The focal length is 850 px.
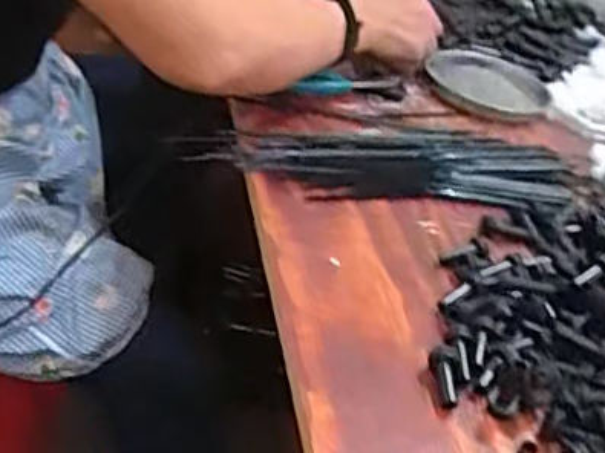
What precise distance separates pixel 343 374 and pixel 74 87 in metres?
0.638

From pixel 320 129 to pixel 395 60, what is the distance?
0.155m

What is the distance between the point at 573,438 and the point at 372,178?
283 mm

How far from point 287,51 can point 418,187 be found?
6.28 inches

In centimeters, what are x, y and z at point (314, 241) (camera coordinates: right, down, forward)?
(0.9, 1.0, 60.6)

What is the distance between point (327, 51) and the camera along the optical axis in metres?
0.742

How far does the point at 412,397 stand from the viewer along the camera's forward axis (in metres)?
0.501

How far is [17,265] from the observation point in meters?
0.807

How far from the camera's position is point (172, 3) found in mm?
654

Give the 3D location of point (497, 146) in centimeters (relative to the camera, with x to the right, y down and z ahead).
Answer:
(17.5, -7.2, 76.7)

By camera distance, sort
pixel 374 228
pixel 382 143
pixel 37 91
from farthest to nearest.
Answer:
pixel 37 91, pixel 382 143, pixel 374 228

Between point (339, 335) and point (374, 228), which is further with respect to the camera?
point (374, 228)

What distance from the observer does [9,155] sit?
867 millimetres

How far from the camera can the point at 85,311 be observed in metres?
0.821

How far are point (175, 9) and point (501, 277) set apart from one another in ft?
1.047

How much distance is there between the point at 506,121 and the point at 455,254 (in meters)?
0.257

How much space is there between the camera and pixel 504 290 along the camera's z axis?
58.0 centimetres

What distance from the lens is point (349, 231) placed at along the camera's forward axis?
63.1 centimetres

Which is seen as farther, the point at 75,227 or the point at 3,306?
the point at 75,227

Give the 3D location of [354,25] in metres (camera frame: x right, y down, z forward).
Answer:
(0.046, -0.179, 0.757)

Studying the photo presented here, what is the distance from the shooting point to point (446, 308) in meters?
0.561

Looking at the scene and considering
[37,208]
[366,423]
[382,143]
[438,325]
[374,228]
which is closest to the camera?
[366,423]

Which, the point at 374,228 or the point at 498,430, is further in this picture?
the point at 374,228
